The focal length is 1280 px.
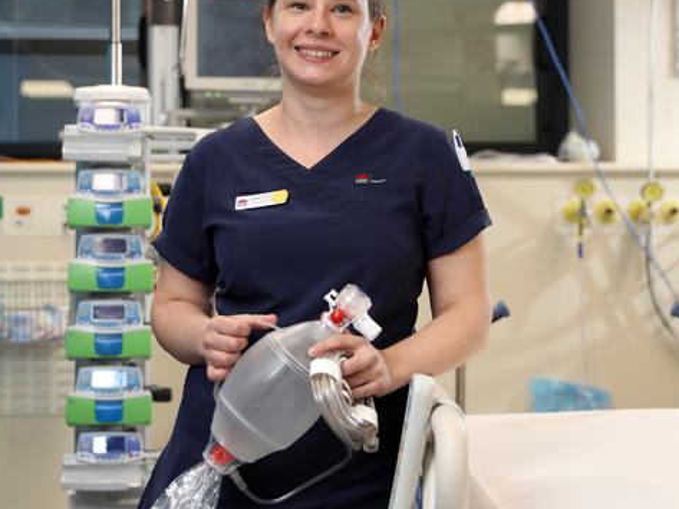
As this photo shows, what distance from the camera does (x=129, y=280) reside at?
2.67m

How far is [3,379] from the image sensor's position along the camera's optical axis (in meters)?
3.69

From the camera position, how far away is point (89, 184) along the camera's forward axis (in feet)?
8.77

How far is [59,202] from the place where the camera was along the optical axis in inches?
146

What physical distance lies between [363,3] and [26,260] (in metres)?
2.46

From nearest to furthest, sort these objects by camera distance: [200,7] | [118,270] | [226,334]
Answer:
1. [226,334]
2. [118,270]
3. [200,7]

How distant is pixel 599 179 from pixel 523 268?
344 millimetres

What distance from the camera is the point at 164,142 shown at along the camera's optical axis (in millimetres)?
2734

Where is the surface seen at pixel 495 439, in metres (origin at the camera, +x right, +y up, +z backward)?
(0.24, -0.28, -1.95)

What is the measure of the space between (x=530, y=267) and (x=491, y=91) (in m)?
0.82

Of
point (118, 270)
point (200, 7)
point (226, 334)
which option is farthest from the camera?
point (200, 7)

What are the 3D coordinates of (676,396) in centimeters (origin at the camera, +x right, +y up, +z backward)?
(99, -42, -378)

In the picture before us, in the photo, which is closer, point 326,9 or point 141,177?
point 326,9

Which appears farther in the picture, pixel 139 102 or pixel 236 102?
pixel 236 102

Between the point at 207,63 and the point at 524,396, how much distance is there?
4.44ft

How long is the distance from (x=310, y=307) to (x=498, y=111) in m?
3.05

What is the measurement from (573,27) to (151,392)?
2.23m

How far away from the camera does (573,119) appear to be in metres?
4.30

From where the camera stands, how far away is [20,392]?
369cm

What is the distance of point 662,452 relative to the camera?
185 cm

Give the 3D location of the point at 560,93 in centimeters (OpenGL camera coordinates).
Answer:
(75, 54, -433)

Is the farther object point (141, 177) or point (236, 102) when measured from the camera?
point (236, 102)

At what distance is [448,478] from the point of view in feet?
3.95
